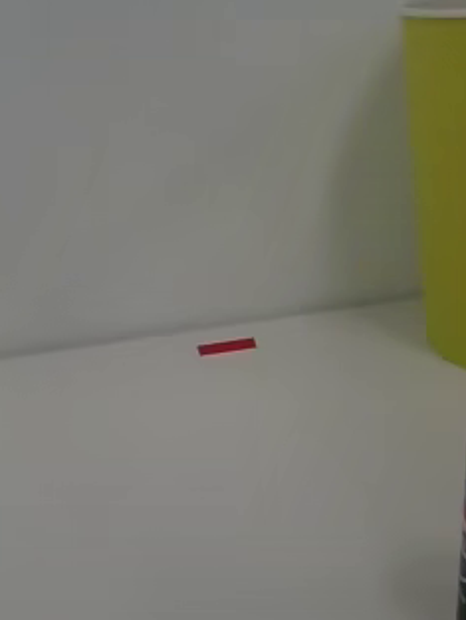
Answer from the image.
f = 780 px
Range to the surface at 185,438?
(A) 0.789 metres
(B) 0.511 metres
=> B
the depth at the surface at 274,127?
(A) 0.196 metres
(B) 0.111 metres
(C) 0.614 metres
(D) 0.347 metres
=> C
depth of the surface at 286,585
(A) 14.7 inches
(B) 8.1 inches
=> A
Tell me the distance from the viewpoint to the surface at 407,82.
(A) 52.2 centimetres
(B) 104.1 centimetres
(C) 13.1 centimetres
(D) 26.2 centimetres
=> A
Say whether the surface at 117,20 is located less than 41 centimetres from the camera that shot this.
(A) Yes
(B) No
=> B
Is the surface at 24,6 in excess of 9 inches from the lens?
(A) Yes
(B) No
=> A
